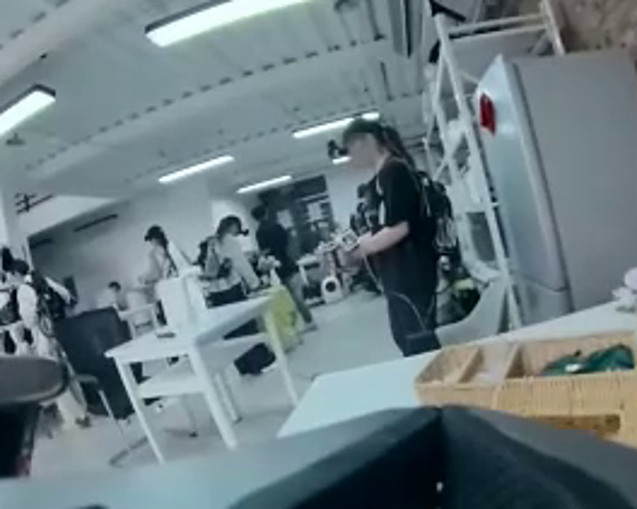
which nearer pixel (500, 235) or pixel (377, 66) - Pixel (500, 235).
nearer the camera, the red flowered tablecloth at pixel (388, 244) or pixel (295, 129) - Not in the image.
